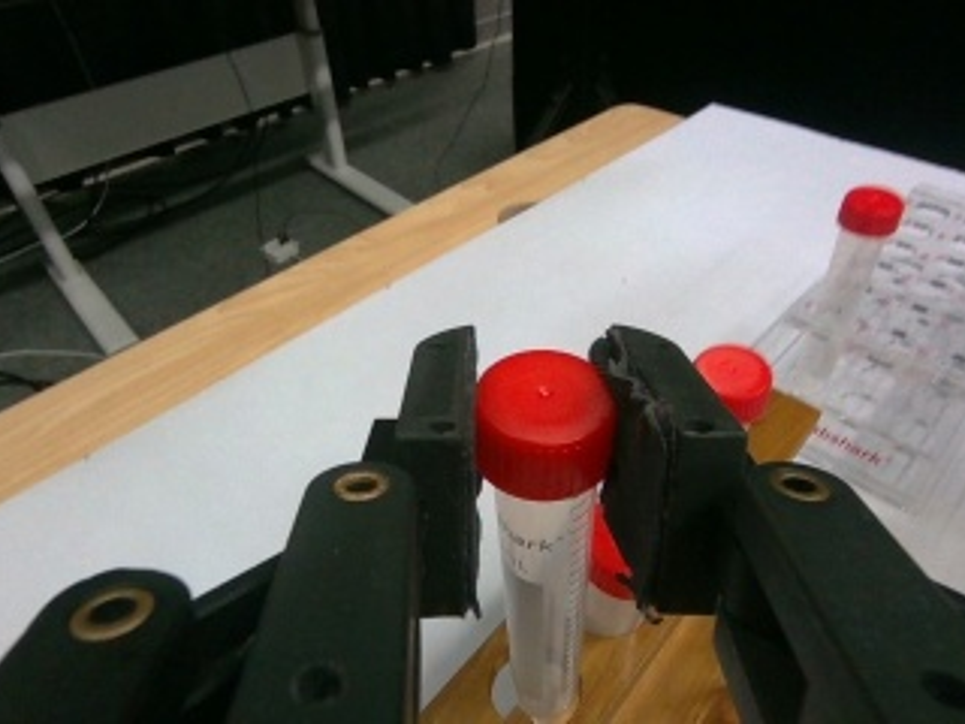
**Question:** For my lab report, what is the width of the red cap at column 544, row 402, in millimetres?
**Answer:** 17 millimetres

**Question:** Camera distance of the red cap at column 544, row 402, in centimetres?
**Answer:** 8.1 centimetres

